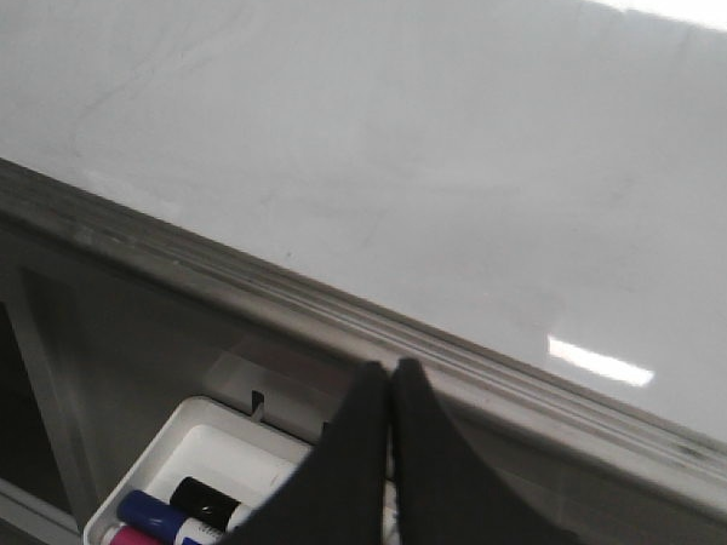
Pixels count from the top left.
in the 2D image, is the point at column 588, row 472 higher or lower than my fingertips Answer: The point at column 588, row 472 is lower in the 2D image.
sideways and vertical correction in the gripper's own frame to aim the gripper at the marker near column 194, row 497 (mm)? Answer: Move the gripper 94 mm left and 147 mm down.
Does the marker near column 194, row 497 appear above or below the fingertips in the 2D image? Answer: In the 2D image, the marker near column 194, row 497 is below the fingertips.
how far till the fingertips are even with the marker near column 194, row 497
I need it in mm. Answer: Around 131 mm to go.
